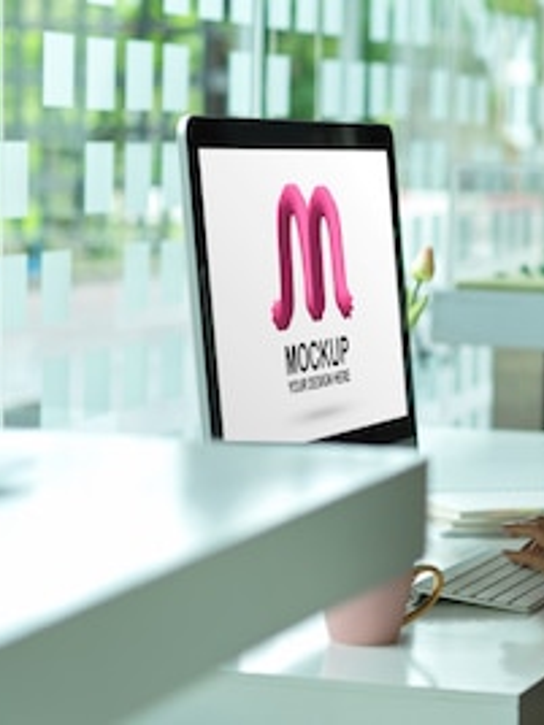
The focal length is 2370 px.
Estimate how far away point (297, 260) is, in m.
2.334
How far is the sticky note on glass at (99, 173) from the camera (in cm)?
386.9
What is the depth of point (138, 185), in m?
4.051
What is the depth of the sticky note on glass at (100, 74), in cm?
383.2
